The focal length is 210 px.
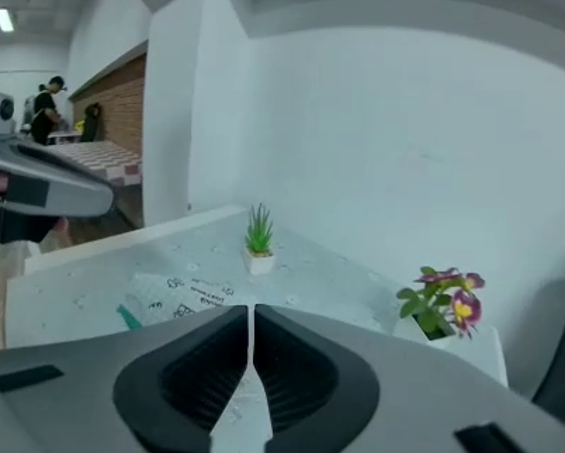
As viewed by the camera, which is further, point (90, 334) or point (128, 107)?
point (128, 107)

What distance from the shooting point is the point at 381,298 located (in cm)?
42.4

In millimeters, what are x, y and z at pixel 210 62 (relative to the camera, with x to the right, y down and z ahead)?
(-198, -474, 483)

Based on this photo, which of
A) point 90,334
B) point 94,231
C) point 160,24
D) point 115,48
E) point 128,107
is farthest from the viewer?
point 94,231

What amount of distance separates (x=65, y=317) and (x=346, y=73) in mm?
738

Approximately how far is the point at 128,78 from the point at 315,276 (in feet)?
5.93

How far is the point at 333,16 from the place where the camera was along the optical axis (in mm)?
397

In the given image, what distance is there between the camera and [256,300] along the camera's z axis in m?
0.36

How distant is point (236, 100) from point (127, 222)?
183.1 centimetres

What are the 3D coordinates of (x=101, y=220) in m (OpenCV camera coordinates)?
(-1.817, -0.019, 1.697)

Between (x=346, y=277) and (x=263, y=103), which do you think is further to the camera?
(x=263, y=103)

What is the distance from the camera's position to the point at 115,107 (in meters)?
1.32

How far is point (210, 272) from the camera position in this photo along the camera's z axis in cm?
38.9

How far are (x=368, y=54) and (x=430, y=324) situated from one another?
550mm

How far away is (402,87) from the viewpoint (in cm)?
39.5

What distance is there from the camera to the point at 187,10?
411mm

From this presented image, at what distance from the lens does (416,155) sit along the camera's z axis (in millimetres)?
429

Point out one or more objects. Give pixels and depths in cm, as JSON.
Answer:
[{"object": "pouch", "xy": [176, 296], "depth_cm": 24.3}]
